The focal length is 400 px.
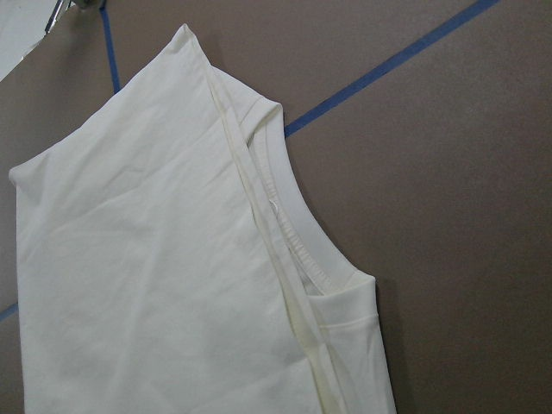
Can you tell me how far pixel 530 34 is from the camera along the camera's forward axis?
10.01 inches

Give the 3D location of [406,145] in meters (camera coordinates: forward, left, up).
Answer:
(0.273, -0.089, 0.041)

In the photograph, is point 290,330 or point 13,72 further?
point 13,72

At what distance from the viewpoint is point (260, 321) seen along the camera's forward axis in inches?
11.19

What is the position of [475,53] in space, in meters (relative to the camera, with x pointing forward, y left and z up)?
(0.268, -0.134, 0.103)

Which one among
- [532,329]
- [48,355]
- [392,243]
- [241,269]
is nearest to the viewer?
[532,329]

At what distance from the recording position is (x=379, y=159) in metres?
0.280

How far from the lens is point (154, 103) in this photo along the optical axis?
0.424 m

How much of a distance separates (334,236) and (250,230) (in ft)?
0.226

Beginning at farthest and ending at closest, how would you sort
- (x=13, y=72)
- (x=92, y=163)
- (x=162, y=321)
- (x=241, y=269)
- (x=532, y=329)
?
(x=13, y=72)
(x=92, y=163)
(x=162, y=321)
(x=241, y=269)
(x=532, y=329)

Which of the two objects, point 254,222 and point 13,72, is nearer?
point 254,222

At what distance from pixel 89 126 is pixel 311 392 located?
15.40 inches

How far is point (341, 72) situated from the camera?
1.042 ft

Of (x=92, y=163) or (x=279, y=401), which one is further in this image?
(x=92, y=163)

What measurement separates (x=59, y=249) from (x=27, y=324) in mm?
83

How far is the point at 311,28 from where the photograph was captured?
34.7 centimetres

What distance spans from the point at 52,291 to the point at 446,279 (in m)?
0.380

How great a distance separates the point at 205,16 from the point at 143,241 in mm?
246

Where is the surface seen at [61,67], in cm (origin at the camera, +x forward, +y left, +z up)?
(55.1, 29.8, 19.1)

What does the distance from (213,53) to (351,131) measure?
18.8 cm

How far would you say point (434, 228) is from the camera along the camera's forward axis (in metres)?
0.248

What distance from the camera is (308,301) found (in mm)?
271

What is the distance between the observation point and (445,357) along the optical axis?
22.5 centimetres
